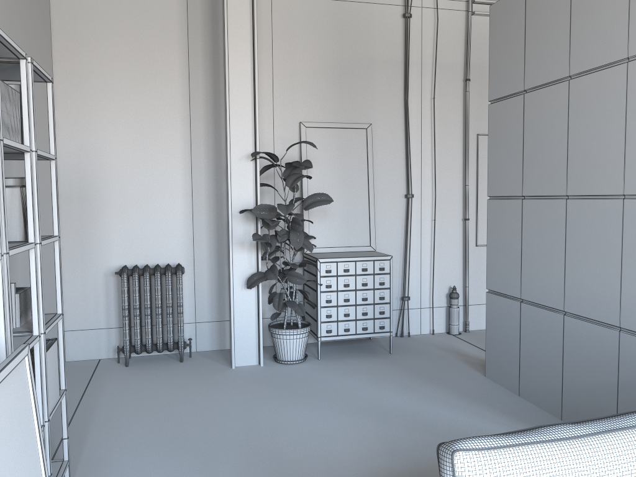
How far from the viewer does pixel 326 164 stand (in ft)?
19.8

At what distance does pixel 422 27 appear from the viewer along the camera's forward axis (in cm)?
626

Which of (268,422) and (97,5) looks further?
(97,5)

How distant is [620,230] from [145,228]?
169 inches

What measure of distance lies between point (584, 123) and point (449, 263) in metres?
3.07

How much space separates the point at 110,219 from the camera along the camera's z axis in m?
5.57

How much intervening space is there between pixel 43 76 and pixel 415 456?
9.94 feet

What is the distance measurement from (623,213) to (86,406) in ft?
13.4

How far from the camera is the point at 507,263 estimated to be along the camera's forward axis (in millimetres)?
4574

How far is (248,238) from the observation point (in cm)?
528

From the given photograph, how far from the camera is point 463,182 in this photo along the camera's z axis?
6.52 meters

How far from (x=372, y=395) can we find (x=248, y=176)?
2.30 metres

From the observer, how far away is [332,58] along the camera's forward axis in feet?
19.8

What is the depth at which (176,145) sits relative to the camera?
568 centimetres

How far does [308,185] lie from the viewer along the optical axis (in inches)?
235

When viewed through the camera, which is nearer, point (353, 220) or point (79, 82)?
point (79, 82)

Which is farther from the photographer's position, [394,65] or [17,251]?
[394,65]

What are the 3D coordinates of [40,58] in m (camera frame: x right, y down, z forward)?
(-2.45, -1.59, 4.87)

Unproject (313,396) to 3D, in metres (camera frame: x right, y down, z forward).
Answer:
(-0.04, 1.29, 4.51)

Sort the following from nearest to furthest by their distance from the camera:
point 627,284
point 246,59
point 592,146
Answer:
point 627,284 → point 592,146 → point 246,59

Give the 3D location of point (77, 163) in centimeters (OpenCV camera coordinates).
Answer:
(-238, -75, 546)

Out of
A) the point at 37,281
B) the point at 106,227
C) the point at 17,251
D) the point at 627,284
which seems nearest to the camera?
the point at 17,251

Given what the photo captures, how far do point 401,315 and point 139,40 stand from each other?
411 cm
